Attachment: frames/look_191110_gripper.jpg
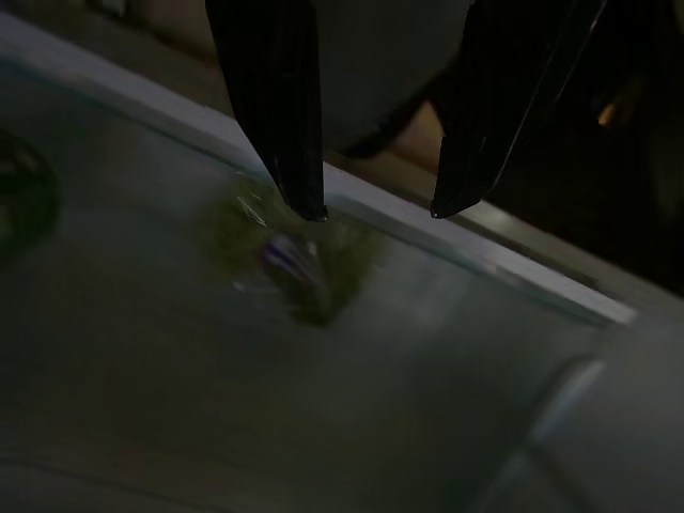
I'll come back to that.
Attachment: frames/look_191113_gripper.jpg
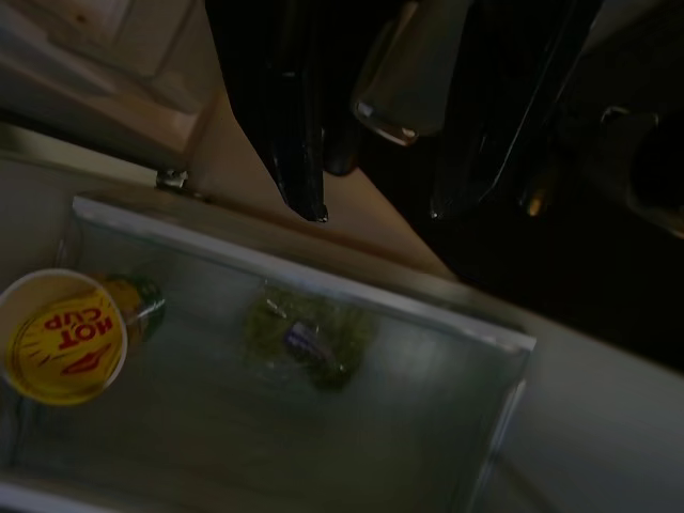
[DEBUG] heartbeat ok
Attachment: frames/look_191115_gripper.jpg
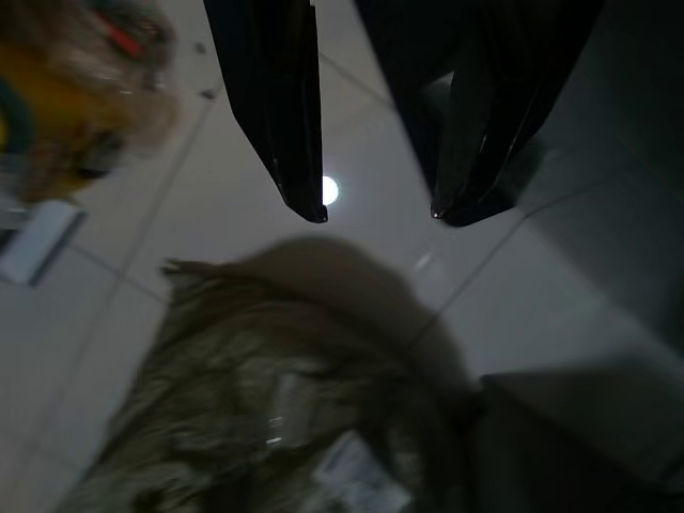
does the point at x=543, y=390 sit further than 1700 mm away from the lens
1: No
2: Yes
1
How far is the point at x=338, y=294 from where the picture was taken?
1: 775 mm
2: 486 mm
1
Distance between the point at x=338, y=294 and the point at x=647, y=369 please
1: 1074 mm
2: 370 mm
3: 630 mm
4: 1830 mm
3
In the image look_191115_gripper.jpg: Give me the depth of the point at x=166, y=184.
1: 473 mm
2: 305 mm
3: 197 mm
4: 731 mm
4
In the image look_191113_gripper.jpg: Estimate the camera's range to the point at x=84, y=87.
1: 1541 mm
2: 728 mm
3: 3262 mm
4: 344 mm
4
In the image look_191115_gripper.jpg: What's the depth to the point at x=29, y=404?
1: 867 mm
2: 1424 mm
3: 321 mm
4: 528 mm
1
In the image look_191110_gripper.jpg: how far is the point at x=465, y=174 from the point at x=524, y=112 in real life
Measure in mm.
18 mm.
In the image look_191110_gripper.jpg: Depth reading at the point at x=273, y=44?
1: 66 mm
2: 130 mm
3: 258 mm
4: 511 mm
1
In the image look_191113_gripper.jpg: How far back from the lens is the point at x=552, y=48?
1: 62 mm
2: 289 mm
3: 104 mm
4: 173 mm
1
